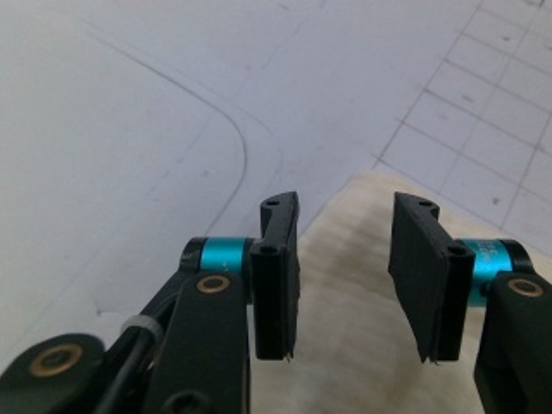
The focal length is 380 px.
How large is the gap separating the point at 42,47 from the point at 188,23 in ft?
0.189

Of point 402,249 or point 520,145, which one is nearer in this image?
point 402,249

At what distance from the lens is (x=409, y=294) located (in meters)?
0.084

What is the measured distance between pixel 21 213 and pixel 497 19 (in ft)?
0.667

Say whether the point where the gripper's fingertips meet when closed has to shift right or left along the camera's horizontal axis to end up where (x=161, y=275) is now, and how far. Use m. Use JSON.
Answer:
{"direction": "left", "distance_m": 0.055}

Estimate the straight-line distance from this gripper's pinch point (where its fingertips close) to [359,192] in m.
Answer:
0.022

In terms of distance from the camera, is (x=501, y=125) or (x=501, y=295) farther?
(x=501, y=125)

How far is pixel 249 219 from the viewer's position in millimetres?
125

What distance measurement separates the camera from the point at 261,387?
4.12 inches

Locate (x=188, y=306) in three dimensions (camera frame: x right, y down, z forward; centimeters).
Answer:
(-1.5, 1.7, 6.5)

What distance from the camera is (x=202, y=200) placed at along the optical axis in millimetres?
128

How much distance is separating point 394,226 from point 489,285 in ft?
0.096

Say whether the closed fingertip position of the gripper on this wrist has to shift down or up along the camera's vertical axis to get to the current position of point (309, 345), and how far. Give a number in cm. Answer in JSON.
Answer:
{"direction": "down", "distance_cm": 3.3}

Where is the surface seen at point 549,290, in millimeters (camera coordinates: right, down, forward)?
(49, 15, 63)

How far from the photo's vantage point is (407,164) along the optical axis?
0.131 meters

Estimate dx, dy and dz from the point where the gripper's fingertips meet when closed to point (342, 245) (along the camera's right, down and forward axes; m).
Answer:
(0.002, 0.005, 0.008)

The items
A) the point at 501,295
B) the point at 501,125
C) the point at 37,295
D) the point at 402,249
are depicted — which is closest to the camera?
the point at 501,295

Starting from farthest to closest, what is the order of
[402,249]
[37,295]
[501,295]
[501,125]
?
[501,125] → [37,295] → [402,249] → [501,295]

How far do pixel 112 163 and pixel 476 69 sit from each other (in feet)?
0.480

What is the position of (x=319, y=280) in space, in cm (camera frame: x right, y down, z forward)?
(1.4, 2.3, 11.6)

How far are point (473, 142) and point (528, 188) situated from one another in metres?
0.026

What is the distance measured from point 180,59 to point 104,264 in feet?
0.277

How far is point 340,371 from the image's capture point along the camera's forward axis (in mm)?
105

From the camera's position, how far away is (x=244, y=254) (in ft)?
0.262

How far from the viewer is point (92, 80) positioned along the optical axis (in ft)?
0.489

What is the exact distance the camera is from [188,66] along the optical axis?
15.1cm
